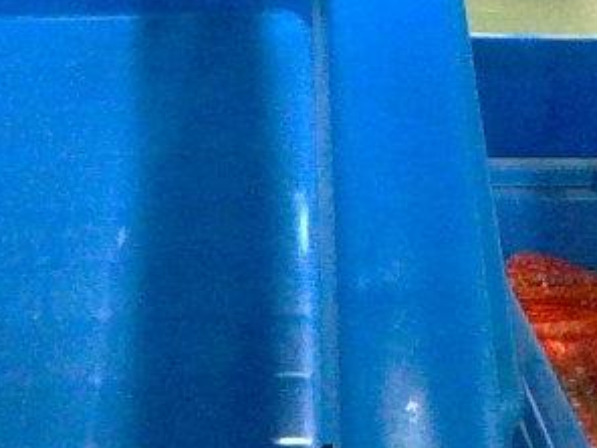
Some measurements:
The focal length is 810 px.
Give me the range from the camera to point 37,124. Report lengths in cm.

29.3 centimetres

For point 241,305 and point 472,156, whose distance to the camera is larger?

point 241,305

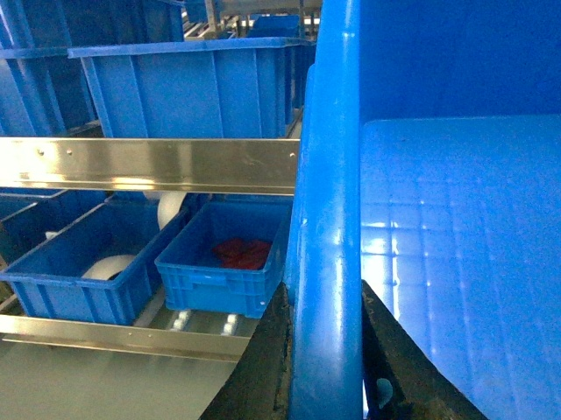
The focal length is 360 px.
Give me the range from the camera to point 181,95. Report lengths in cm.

58.3 centimetres

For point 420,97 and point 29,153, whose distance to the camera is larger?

point 29,153

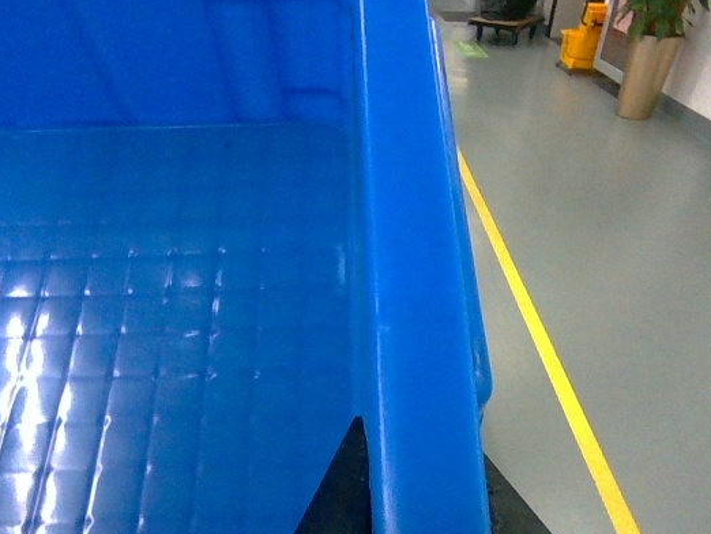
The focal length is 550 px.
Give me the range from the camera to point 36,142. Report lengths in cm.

30.9 centimetres

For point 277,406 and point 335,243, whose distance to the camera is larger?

point 335,243

